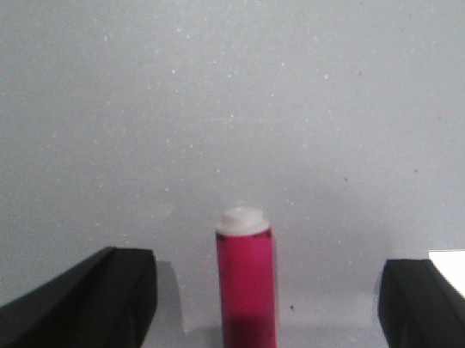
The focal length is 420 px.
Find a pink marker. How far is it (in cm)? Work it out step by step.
Pixel: (243, 232)
Edges: (222, 311), (274, 309)
Apparent size = sqrt((274 - 222)^2 + (311 - 309)^2) = 52 px
Real size ≈ 1.5 cm
Depth = focal length * real size / apparent size = 420 * 1.5 / 52 = 12.1 cm
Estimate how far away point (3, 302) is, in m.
0.131
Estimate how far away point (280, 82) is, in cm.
12.7
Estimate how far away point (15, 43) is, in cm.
12.4
